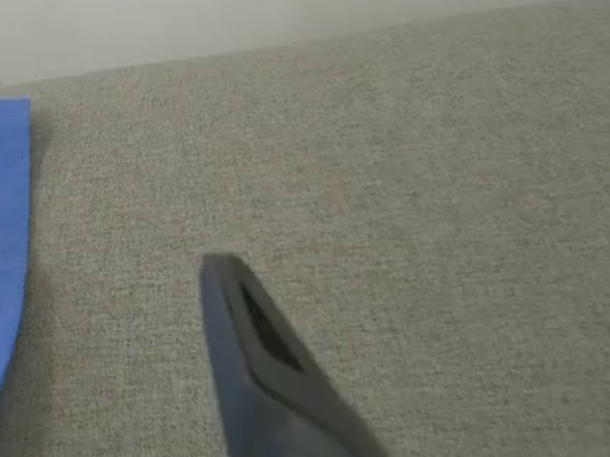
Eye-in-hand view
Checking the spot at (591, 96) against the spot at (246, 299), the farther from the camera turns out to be the spot at (591, 96).
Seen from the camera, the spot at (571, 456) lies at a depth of 21.7 cm.
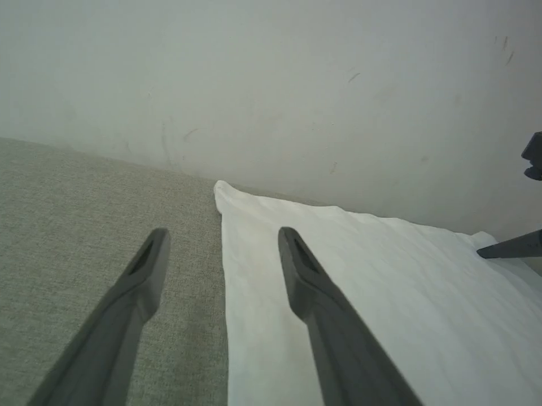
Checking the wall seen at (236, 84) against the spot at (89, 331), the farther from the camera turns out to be the wall seen at (236, 84).
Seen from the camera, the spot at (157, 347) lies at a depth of 14.0 cm.
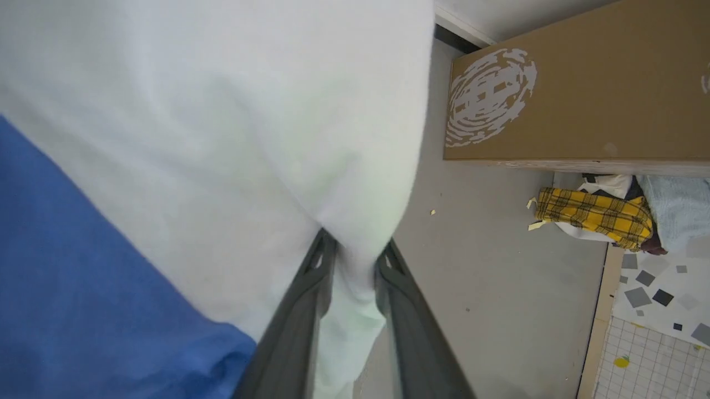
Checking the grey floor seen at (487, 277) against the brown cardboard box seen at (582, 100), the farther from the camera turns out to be the grey floor.
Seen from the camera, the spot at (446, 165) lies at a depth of 68.2 cm.
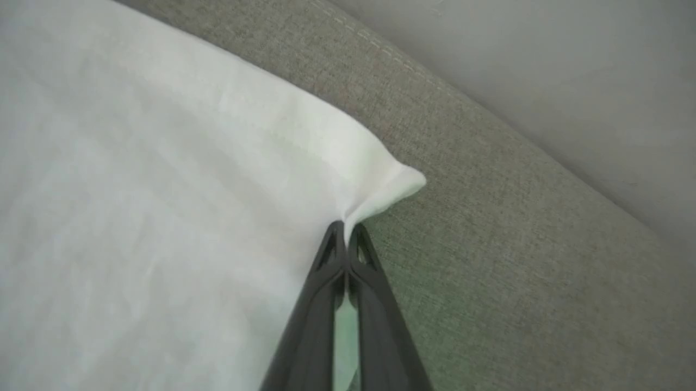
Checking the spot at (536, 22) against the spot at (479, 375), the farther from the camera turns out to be the spot at (536, 22).
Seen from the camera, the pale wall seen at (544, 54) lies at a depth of 16.6 cm.
